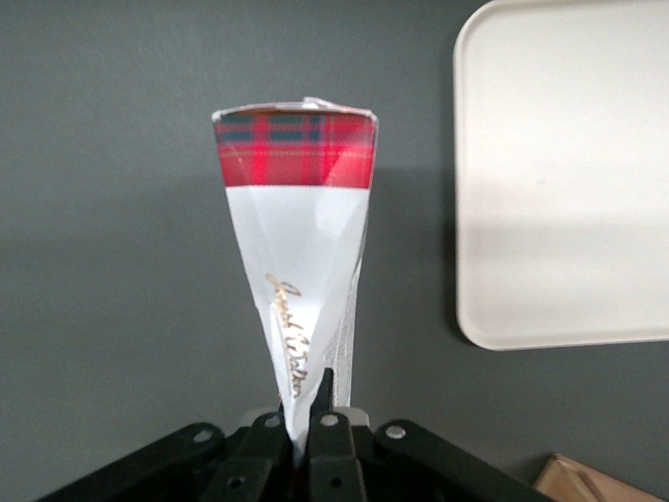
Prompt: The surface at [459, 393] is it farther from camera than the tray @ [563, 168]? Yes or no?
Response: Yes.

Prompt: Where along the depth axis is the surface at [437, 460], counting from the camera in cm?
Response: 9.6 cm.

Prompt: Camera-to-surface at [299, 236] range in cm?
Response: 11.8 cm.

Prompt: Is the surface at [461, 237] set back farther from the camera than the surface at [640, 463]? Yes or no?
Response: No.

Prompt: What is the distance between the camera and the surface at [91, 224] in cm?
Response: 33.2 cm.

